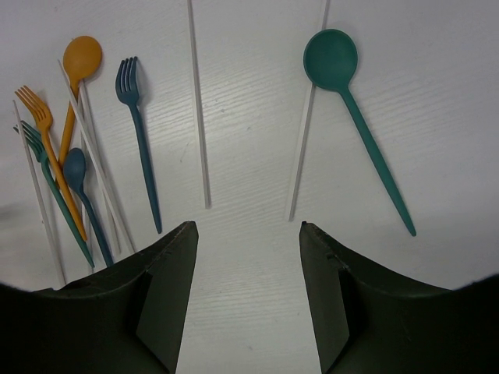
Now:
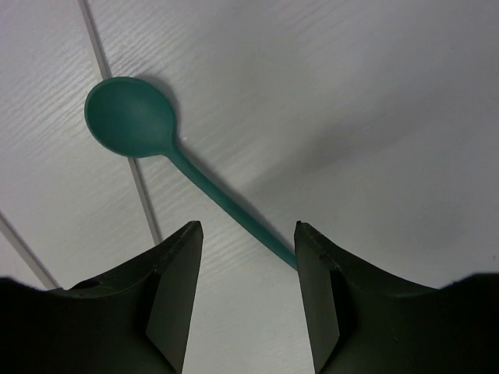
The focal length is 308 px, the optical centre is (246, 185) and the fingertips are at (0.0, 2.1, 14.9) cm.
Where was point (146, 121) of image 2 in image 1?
[340, 64]
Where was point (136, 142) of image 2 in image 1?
[326, 76]
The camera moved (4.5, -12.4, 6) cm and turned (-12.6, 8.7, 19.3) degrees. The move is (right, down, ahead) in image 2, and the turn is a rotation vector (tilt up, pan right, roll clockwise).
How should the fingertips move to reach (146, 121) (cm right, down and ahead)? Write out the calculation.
Same point in image 1: (340, 64)
Lens distortion: small
Corrected for the turn = (340, 64) rotated by (12.6, -8.7, -19.3) degrees = (239, -38)
Disparity in y = -38 - 121 = -159 px
Pixels from centre = -38 - 185 = -223 px
Depth = (focal length × move down - pixels from centre × move ahead) / disparity = (308 × (-12.4) - (-223) × 6) / (-159) = (-3819.2 - (-1338)) / (-159) = -2481.2 / (-159) = 15.6 cm
Right of the camera = (x - centre x) × depth / focal length = (146 - 246) × 15.6 / 308 = -5.1 cm
Down from the camera = (y - centre y) × depth / focal length = (121 - 185) × 15.6 / 308 = -3.2 cm
From the fingertips = (right, down, depth) - fingertips = (-5.1, -3.2, 15.6) - (0.0, 2.1, 14.9) = (-5.1, -5.3, 0.7) cm
Between the fingers? no
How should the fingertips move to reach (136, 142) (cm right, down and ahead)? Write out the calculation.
Same point in image 1: (326, 76)
Lens distortion: small
Corrected for the turn = (326, 76) rotated by (12.6, -8.7, -19.3) degrees = (229, -19)
Disparity in y = -19 - 142 = -161 px
Pixels from centre = -19 - 185 = -204 px
Depth = (focal length × move down - pixels from centre × move ahead) / disparity = (308 × (-12.4) - (-204) × 6) / (-161) = (-3819.2 - (-1224)) / (-161) = -2595.2 / (-161) = 16.1 cm
Right of the camera = (x - centre x) × depth / focal length = (136 - 246) × 16.1 / 308 = -5.8 cm
Down from the camera = (y - centre y) × depth / focal length = (142 - 185) × 16.1 / 308 = -2.2 cm
From the fingertips = (right, down, depth) - fingertips = (-5.8, -2.2, 16.1) - (0.0, 2.1, 14.9) = (-5.8, -4.3, 1.2) cm
Between the fingers? no
